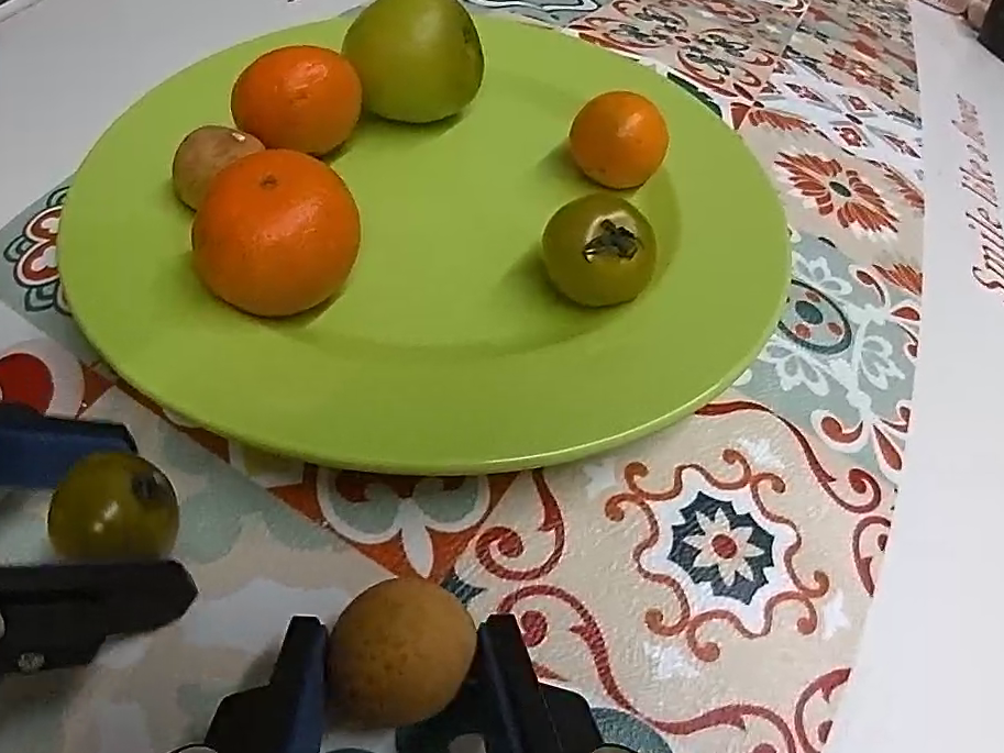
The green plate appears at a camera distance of 0.162 m.
